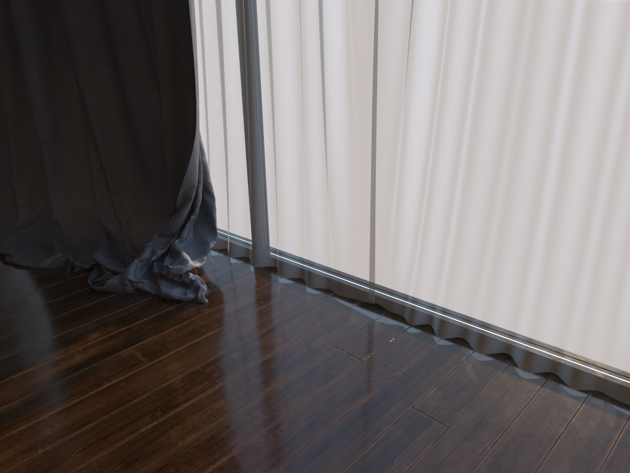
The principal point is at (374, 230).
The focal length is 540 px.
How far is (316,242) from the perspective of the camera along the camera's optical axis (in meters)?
2.20

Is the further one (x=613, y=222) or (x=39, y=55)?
(x=39, y=55)

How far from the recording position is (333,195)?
2031mm

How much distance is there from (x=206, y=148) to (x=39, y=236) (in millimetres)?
952

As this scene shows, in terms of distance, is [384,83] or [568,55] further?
[384,83]

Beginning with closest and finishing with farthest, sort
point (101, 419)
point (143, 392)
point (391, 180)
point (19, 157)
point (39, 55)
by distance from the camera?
point (101, 419) < point (143, 392) < point (391, 180) < point (39, 55) < point (19, 157)

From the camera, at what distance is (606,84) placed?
4.71ft

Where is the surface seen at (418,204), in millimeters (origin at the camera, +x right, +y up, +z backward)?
(152, 94, -1888)

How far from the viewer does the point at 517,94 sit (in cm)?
155

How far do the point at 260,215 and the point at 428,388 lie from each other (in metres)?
1.06

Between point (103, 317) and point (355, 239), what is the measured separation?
100 centimetres

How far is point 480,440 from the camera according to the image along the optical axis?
1536 mm

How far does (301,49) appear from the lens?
6.27 ft

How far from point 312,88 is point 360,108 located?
8.7 inches

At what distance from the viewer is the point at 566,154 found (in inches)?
58.7

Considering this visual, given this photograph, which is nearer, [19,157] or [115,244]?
[115,244]

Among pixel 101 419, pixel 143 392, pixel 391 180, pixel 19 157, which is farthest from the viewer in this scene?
pixel 19 157

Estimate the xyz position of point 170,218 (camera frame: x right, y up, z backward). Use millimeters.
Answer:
(-865, 54, -2297)

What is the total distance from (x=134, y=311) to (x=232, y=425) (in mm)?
784

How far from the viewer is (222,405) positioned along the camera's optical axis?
5.36ft

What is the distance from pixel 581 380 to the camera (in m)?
1.71

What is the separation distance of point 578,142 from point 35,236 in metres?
2.46

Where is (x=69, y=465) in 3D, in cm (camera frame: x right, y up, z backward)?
(-80, -61, -141)
